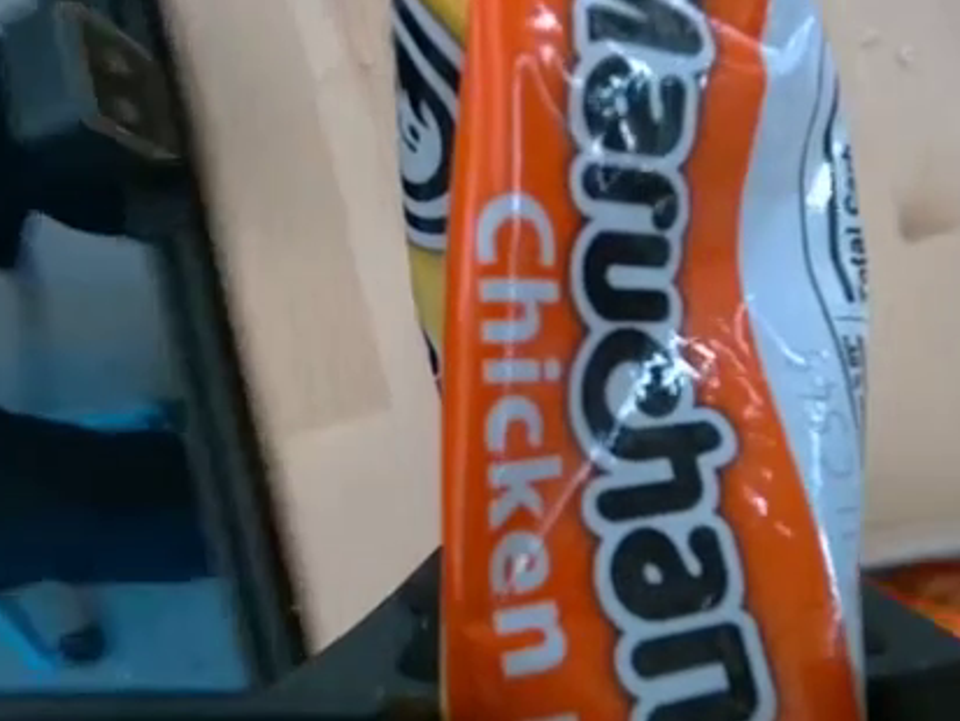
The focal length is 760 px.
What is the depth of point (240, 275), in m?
0.28
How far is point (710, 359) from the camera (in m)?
0.06
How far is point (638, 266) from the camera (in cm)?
6.1
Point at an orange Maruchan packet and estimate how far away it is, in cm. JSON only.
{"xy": [656, 326], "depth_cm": 6.1}
